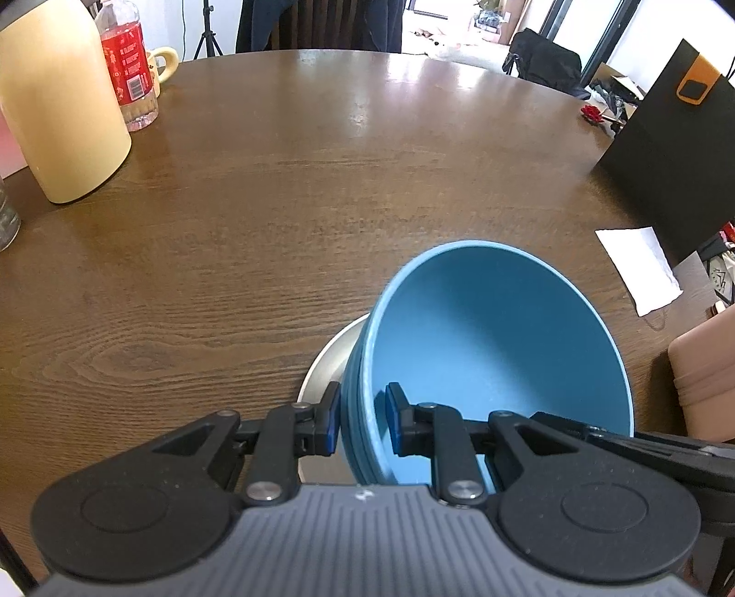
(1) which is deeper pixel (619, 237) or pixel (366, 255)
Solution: Pixel (619, 237)
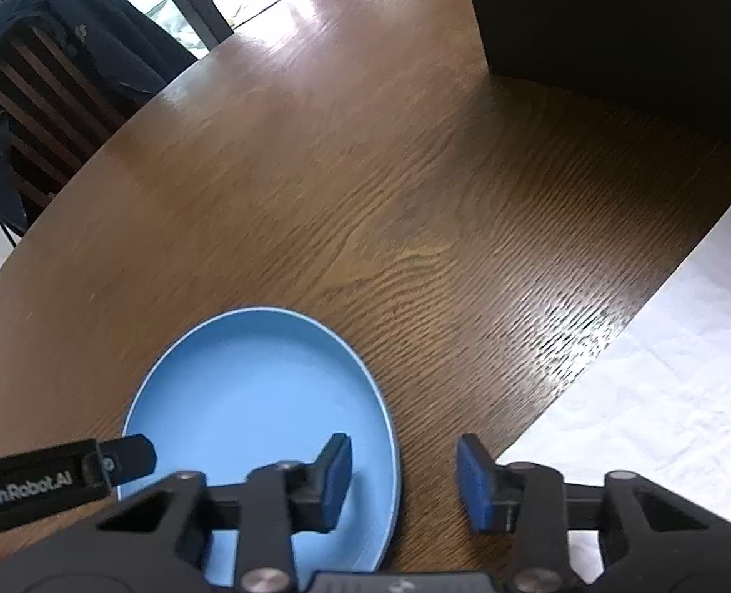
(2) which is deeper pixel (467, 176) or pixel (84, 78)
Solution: Pixel (84, 78)
